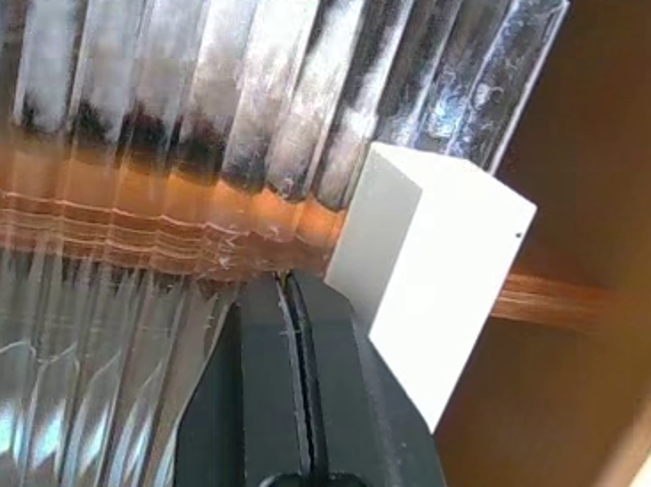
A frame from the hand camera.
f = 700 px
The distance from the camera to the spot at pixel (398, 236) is 4 inches.
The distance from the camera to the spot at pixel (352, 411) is 3 inches.
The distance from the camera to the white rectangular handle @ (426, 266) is 4 inches.
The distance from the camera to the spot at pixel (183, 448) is 3 inches.
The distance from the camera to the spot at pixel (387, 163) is 4 inches.
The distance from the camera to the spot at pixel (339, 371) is 3 inches.
